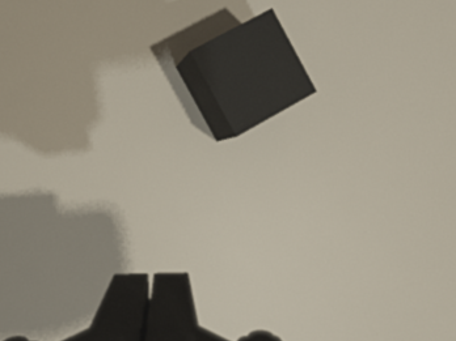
Input: From where the camera is, is the spot at (x=446, y=147) the more distant one compared to the block located at (x=245, y=76)?
Output: yes
Input: Report the depth value at the spot at (x=451, y=179). (Unit: centimetres) Roughly is fine.
Output: 26
Input: From where this photo was taken, how far away is the spot at (x=195, y=239)? (Unit: centimetres) Roughly is fine.
Output: 23
Input: Give the 3D distance separating the block located at (x=245, y=76) and the spot at (x=109, y=260). (Unit: centimetres) Roughly is fine.
Output: 8
Input: camera to the spot at (x=226, y=90) distance pls
(Unit: centimetres) Roughly is fine.
Output: 21
Input: If you measured straight from the spot at (x=415, y=123) to the spot at (x=226, y=90) with a ruler, what would you get? (Unit: centimetres) Roughly is fine.
Output: 9
Input: Need depth of the spot at (x=415, y=123) from the camera. (Unit: centimetres) Roughly is fine.
Output: 25
Input: Could you estimate how far the spot at (x=109, y=260) is from the camera? (Unit: centimetres) Roughly is fine.
Output: 23
